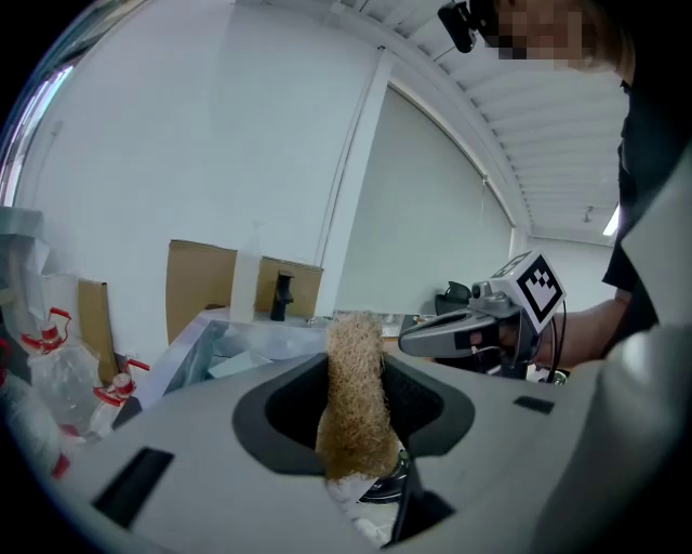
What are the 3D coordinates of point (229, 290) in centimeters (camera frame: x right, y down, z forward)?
(-44.0, 5.8, 52.2)

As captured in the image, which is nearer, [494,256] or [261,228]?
[261,228]

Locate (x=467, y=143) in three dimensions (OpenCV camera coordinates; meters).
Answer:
(1.318, -1.468, 1.276)

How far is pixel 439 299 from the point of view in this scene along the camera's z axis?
48.07 inches

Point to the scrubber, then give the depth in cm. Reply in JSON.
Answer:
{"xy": [354, 398], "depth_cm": 9.6}

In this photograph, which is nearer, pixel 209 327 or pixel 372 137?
pixel 209 327

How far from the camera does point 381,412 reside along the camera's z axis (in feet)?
0.31

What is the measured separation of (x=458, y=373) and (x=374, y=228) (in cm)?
98.1

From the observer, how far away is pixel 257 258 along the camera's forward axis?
1.421 feet

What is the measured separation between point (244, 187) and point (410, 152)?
1174mm

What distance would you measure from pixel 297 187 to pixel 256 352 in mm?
638

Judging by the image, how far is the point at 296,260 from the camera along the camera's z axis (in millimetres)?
654

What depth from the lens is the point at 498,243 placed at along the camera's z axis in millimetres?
2008

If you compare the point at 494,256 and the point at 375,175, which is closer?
the point at 375,175

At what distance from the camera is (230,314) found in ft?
1.36

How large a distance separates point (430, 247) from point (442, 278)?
1.139ft

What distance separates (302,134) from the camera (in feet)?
1.89

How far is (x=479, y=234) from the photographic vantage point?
5.360 ft
